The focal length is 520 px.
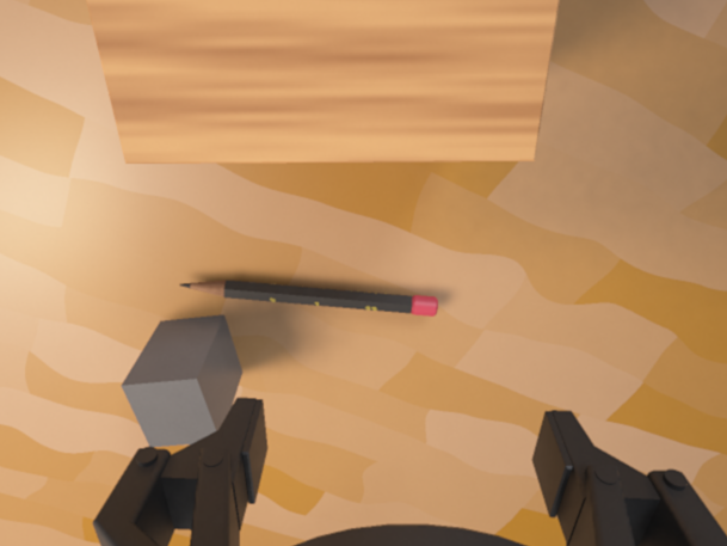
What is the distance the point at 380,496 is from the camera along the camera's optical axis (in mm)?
285

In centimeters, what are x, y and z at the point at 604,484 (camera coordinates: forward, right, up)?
(11.4, 5.2, -4.6)

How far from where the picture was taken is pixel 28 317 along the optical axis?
227 mm

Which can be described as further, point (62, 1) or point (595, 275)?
point (595, 275)

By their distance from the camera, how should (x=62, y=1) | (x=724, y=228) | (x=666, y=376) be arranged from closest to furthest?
(x=62, y=1) < (x=724, y=228) < (x=666, y=376)

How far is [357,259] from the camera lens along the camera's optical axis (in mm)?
210

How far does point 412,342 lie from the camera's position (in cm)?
23.1

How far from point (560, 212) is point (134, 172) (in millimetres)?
163

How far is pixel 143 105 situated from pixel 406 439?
0.205 m

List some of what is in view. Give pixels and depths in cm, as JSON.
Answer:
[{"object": "pencil", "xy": [319, 296], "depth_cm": 21.0}, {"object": "block", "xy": [324, 44], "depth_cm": 10.4}]

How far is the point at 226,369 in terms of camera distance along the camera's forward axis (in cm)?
22.1

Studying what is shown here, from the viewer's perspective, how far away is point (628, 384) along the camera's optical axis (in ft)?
0.792

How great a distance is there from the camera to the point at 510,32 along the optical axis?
10.2 cm

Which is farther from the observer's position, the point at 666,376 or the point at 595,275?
the point at 666,376

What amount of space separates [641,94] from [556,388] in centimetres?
13.4

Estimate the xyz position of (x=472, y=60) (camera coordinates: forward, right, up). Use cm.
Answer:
(10.5, 2.2, 4.4)

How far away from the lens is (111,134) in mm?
185

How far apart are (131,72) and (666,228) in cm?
19.3
